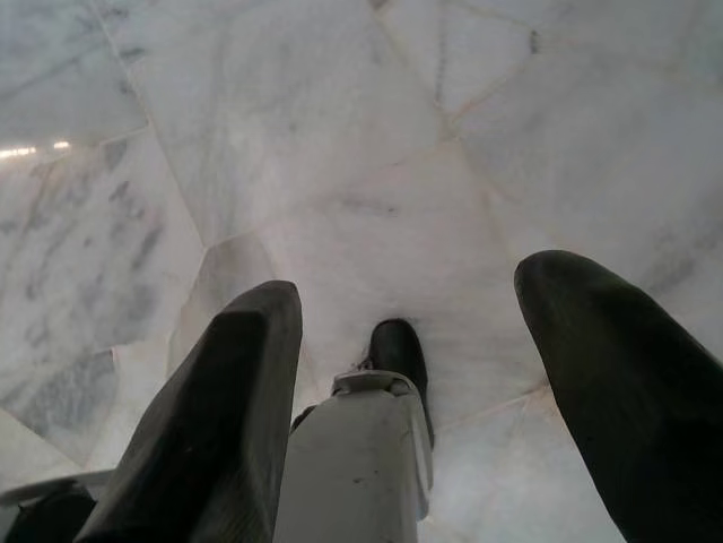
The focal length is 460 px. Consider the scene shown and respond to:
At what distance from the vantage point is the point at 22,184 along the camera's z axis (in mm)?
735

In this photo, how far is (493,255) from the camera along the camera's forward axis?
618 mm

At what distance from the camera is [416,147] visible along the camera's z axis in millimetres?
635

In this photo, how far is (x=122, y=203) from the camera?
70.5cm

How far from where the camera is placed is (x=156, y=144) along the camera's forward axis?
2.282 feet

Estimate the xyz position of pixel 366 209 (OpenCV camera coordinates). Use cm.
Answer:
(1.3, -7.8, 64.6)

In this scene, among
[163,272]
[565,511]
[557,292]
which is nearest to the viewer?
[557,292]

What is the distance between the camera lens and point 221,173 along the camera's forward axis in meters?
0.68

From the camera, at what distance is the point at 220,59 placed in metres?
0.68

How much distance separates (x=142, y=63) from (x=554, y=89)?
606mm

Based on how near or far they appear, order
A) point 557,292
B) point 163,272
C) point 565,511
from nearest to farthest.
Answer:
point 557,292 < point 565,511 < point 163,272

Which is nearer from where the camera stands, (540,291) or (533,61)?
(540,291)

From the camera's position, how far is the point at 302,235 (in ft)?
2.17

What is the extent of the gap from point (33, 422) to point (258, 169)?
0.55m

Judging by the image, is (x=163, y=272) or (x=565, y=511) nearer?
(x=565, y=511)

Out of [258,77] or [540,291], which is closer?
[540,291]

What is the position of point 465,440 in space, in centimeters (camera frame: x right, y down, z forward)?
(15.0, 24.2, 62.2)

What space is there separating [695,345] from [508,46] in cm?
65.0

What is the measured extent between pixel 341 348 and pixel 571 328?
1.922ft

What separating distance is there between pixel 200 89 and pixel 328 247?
308mm

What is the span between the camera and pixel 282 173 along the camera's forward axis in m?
0.67

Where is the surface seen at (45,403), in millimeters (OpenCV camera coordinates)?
(-500, 222, 729)

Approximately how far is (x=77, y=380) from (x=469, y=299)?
619 mm
